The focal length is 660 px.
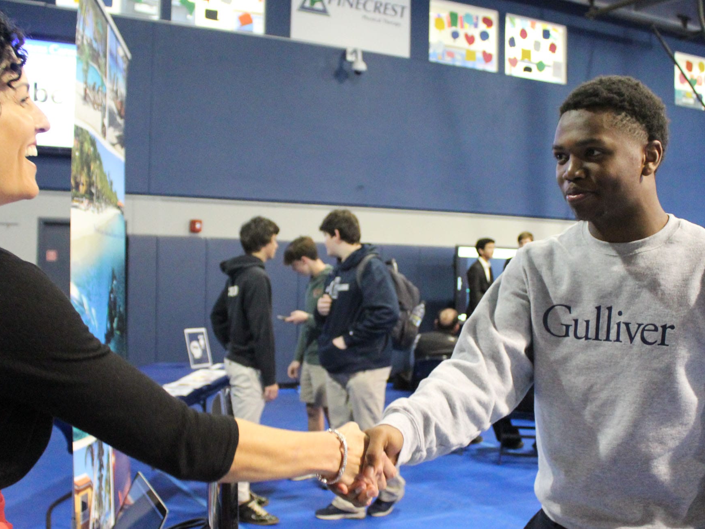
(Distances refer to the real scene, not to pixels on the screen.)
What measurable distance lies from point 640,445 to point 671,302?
1.07ft

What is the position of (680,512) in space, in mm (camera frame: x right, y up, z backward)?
(720, -544, -1431)

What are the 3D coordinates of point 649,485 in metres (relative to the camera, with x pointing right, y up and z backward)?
(0.65, -0.48, -1.43)

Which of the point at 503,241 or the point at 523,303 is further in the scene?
the point at 503,241

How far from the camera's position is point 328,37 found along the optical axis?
9.17 meters

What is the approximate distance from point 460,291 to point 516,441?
156 inches

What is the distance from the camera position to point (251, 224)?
4622 millimetres

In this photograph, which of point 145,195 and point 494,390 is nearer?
point 494,390

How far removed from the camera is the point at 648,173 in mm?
1574

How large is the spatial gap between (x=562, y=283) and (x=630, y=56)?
10983mm

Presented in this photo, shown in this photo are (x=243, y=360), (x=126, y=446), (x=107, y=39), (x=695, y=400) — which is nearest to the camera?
(x=126, y=446)

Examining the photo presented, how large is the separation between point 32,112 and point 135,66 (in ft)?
24.8

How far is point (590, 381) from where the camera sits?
151 cm

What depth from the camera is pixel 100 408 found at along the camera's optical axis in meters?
1.06

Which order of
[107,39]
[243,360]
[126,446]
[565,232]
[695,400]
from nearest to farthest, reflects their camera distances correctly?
[126,446] → [695,400] → [565,232] → [107,39] → [243,360]

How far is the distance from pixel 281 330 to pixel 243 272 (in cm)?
458

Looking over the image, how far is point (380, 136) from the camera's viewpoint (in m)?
9.49

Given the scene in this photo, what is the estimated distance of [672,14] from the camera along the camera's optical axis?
1088 centimetres

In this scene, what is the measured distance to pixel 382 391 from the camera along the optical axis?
4.38m

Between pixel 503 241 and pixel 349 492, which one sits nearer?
pixel 349 492

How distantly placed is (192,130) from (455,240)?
13.5 ft

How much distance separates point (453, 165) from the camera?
32.5 feet

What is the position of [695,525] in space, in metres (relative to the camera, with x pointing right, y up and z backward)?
(0.75, -0.58, -1.44)
